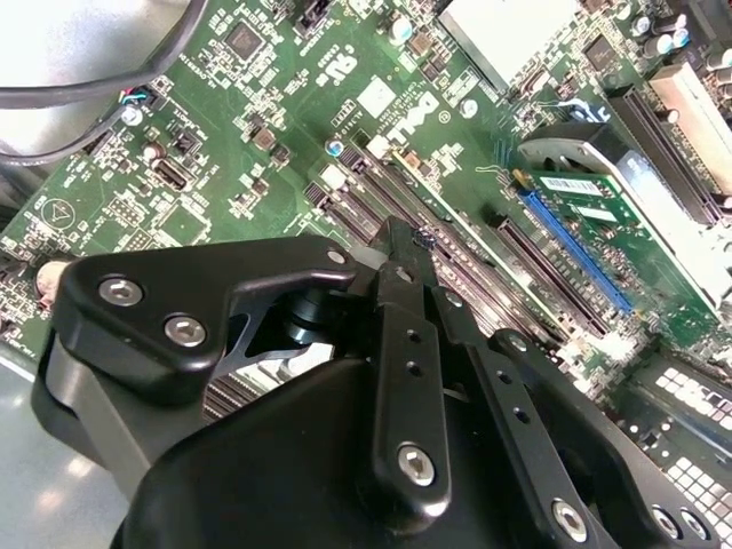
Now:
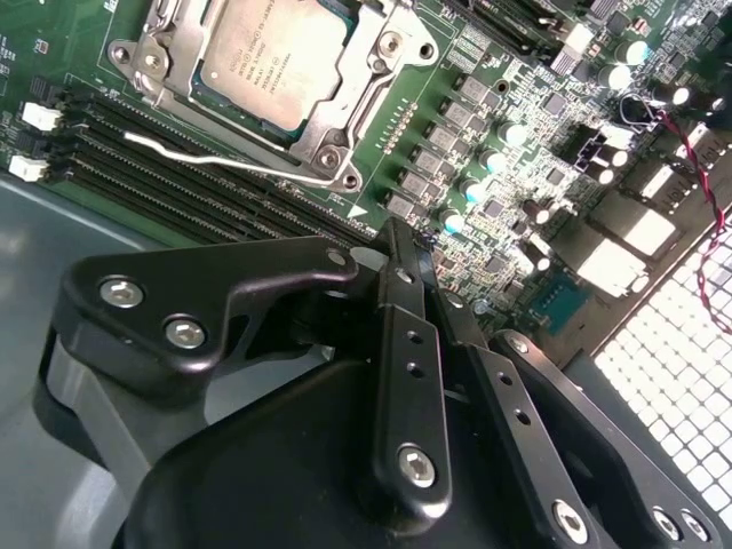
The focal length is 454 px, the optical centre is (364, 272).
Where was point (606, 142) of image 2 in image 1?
hidden
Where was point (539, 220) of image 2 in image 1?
hidden
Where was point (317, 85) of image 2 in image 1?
hidden
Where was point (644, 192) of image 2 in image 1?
hidden
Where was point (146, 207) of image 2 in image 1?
hidden
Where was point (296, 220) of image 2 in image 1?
hidden
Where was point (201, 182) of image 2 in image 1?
hidden
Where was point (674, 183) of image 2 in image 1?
hidden
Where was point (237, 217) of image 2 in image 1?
hidden
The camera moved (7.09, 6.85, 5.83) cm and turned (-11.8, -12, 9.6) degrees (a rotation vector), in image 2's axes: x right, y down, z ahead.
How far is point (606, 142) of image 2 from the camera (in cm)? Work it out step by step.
Match in image 1: hidden, so can't triangulate
Estimated depth: about 17.9 cm
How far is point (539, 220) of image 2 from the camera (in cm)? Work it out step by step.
Match in image 1: hidden, so can't triangulate
Estimated depth: about 18.3 cm
